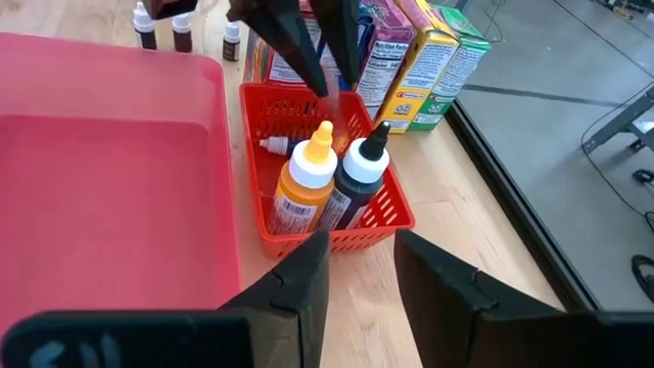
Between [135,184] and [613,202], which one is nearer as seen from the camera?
[135,184]

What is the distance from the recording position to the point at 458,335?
0.064 meters

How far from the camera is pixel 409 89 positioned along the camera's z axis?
33.7 cm

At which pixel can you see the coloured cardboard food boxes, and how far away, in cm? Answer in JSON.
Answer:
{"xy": [419, 56], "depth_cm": 30.5}

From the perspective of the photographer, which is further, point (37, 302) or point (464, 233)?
point (464, 233)

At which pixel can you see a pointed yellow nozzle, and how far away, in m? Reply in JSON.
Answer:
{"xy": [320, 144], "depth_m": 0.187}

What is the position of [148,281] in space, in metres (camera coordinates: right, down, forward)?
(-0.121, 0.064, 0.219)

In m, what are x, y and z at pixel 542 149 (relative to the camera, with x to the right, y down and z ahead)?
(1.393, -0.236, 2.138)

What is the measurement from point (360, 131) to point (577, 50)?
14.457 ft

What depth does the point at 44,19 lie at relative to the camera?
0.341 m

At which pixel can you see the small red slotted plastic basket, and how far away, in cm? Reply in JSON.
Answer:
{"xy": [380, 217], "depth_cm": 26.9}

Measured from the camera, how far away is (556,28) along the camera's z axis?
3.788 meters

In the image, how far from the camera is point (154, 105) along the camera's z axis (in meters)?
0.291

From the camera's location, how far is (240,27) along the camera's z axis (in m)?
0.436

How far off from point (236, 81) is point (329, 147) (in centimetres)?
22.7

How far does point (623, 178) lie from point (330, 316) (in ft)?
9.180

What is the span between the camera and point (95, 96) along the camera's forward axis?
0.888 ft

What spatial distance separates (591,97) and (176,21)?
11.750 ft

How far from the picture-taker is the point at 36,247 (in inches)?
8.35

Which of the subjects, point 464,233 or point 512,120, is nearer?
point 464,233
